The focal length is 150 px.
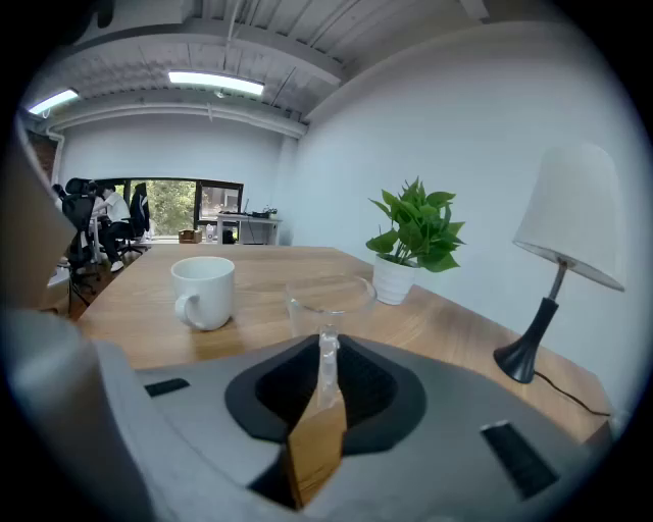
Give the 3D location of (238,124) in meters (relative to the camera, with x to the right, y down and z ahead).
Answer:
(-1.708, -2.578, 2.180)

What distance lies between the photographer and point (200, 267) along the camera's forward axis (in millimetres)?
189

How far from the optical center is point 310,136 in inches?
85.73

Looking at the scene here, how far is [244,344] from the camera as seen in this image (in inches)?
6.43

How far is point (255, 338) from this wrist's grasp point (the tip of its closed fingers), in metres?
0.121

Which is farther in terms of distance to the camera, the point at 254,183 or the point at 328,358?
the point at 254,183

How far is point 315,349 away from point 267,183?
11.477 feet

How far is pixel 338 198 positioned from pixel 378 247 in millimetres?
1406

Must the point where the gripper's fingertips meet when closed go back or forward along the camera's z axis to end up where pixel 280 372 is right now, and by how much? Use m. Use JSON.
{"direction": "back", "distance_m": 0.044}

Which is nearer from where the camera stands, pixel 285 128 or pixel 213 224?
pixel 285 128

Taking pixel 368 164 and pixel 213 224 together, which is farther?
pixel 213 224

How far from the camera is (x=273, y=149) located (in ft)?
8.871

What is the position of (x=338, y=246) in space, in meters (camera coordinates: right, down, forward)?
(0.122, -0.123, 1.602)

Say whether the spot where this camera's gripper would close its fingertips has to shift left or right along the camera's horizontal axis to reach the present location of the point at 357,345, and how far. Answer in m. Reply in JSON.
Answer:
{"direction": "right", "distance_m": 0.027}

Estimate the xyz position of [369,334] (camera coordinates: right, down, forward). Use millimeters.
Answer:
(69, 123, 225)

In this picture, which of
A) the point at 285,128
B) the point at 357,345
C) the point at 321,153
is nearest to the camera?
the point at 357,345

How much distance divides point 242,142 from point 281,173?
102.9 cm

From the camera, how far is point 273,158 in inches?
109.45

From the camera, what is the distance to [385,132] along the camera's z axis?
1.037 meters

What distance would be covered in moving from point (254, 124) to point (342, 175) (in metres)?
2.154

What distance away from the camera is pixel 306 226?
220.2 cm

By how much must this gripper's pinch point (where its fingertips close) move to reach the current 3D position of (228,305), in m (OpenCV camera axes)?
(-0.119, 0.008, 0.067)

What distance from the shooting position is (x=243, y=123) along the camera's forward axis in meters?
2.215

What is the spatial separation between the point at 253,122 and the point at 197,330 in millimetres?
3336

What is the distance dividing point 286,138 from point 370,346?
3576 mm

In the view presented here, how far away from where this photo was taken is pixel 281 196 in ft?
9.505

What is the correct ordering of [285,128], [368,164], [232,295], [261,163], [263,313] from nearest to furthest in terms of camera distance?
1. [232,295]
2. [263,313]
3. [368,164]
4. [285,128]
5. [261,163]
